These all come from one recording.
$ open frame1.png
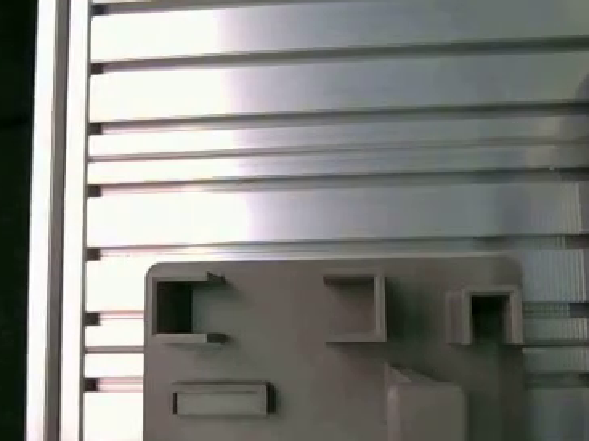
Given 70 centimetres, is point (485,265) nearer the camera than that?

yes

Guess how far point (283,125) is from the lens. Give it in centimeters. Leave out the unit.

38.9

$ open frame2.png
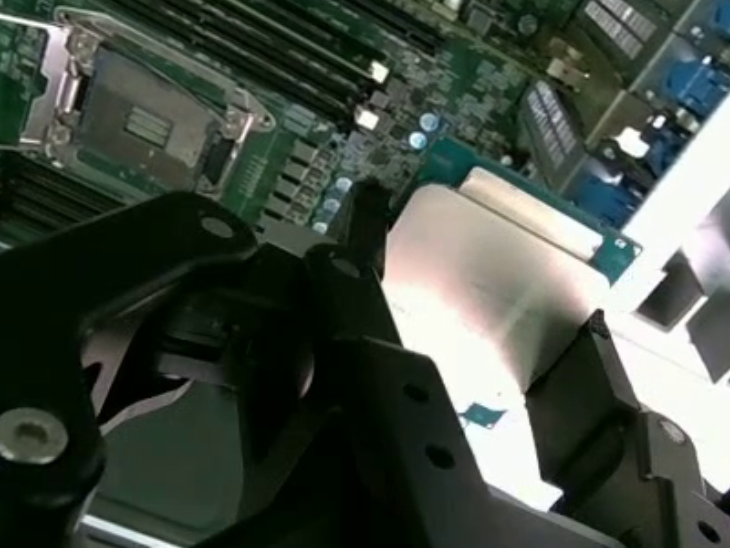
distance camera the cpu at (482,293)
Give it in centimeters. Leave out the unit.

15.0

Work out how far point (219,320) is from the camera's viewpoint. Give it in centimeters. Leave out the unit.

10.9

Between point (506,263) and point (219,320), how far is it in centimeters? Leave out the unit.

6.6

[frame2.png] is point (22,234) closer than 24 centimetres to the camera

no

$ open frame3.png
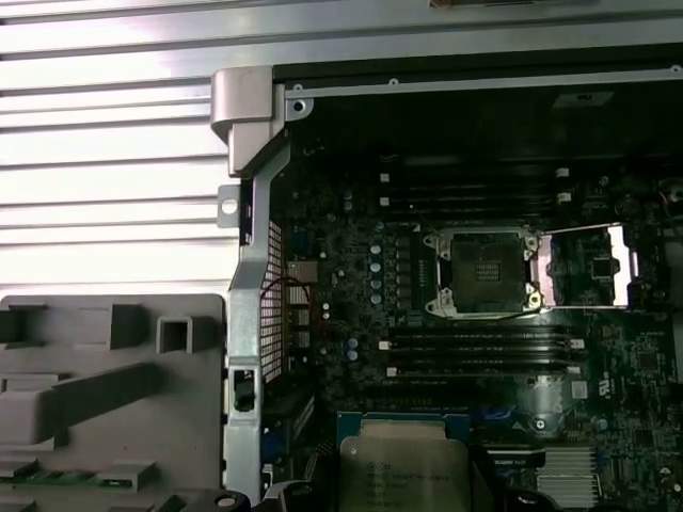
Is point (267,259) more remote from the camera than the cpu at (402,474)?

yes

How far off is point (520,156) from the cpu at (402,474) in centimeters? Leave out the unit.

27.4

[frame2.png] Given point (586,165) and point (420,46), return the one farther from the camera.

point (420,46)

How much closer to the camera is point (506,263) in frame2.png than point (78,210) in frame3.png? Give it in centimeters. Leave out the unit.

23.2

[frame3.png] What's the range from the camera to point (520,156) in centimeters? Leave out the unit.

33.2

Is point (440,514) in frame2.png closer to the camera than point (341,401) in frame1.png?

yes

